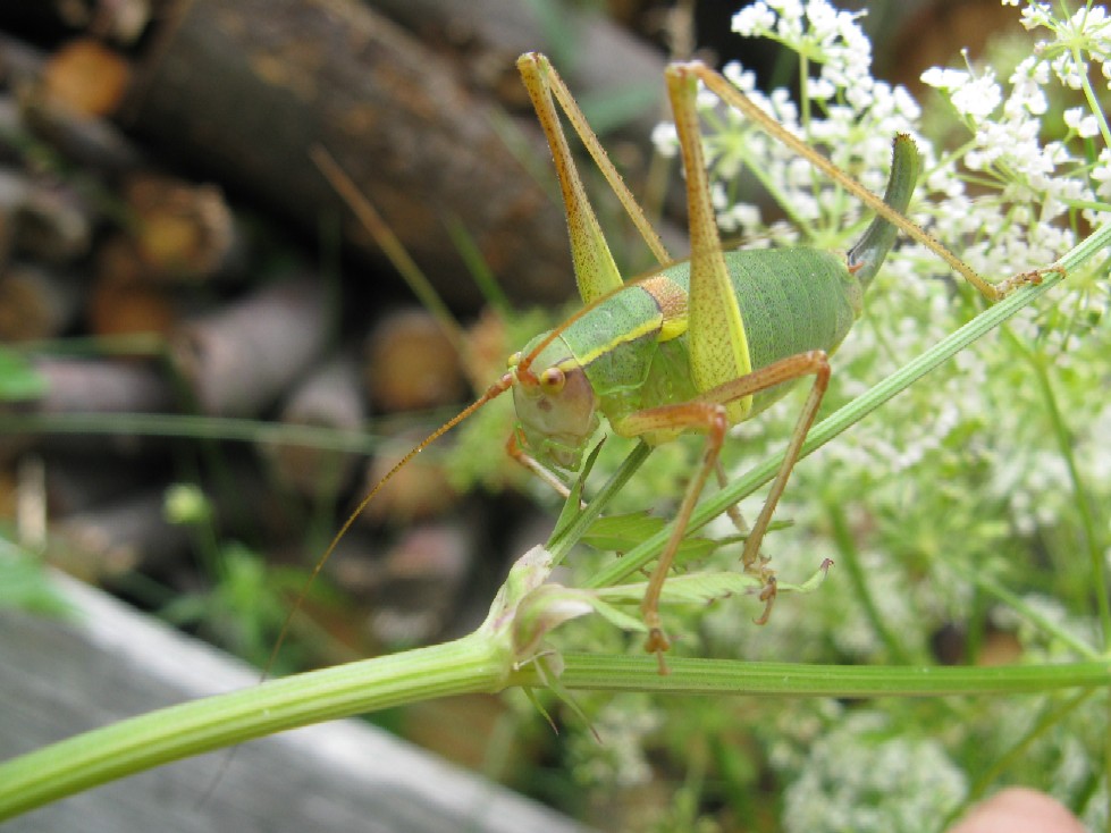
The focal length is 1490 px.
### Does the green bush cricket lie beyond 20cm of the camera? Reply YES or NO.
NO

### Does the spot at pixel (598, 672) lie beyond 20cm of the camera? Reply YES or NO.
NO

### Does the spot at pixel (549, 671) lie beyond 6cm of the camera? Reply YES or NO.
YES

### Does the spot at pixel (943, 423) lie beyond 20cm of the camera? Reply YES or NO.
NO

